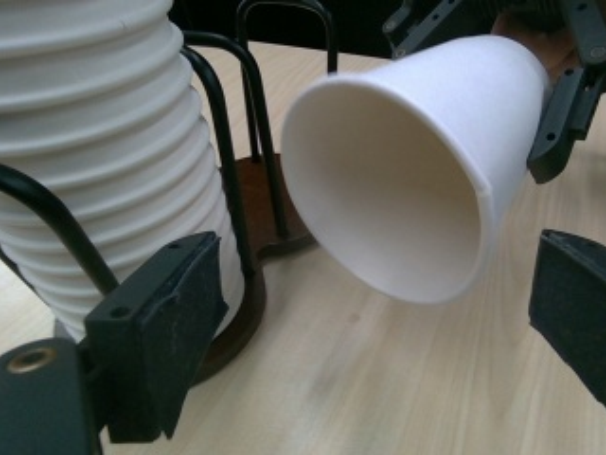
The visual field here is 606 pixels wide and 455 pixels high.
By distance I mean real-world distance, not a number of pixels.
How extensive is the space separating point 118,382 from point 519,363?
0.191 metres

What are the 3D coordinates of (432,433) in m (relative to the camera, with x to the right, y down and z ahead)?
(0.056, 0.089, 0.173)

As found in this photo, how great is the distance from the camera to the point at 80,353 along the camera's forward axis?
0.067 meters

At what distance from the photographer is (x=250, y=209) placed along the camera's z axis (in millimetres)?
281

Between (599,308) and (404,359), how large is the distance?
0.146 metres

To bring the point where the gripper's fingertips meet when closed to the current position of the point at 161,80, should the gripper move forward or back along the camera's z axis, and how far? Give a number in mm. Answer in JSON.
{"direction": "forward", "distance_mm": 25}

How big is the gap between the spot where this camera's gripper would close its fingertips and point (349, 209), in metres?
0.046

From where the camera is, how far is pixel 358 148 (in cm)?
14.4

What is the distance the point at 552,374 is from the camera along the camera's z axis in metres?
0.188

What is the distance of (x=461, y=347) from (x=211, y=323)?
0.156 meters

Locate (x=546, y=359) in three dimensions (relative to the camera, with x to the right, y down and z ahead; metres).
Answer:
(0.122, 0.066, 0.195)

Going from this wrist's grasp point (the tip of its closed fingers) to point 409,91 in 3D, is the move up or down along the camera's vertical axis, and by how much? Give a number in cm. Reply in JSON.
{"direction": "up", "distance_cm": 4.3}

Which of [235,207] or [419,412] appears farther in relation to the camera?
[235,207]

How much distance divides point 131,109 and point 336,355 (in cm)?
14.3

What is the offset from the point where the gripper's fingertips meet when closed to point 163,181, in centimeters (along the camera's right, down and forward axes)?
(-6.7, -2.4, 3.4)

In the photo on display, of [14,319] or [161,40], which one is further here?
[14,319]

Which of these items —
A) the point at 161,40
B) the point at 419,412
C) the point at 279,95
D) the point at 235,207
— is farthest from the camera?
the point at 279,95

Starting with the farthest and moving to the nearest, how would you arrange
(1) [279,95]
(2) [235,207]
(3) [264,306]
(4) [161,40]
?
1. (1) [279,95]
2. (3) [264,306]
3. (2) [235,207]
4. (4) [161,40]

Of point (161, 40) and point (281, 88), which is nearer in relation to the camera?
point (161, 40)

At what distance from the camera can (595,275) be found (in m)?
0.065

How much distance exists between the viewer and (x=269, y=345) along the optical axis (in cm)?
21.3

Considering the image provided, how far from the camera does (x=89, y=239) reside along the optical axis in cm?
14.3

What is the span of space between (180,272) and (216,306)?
0.053ft

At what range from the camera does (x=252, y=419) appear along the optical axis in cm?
18.5

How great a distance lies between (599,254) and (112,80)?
127 millimetres

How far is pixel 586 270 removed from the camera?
6.7cm

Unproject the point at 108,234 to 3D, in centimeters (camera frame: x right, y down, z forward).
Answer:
(-6.5, 0.2, 14.5)
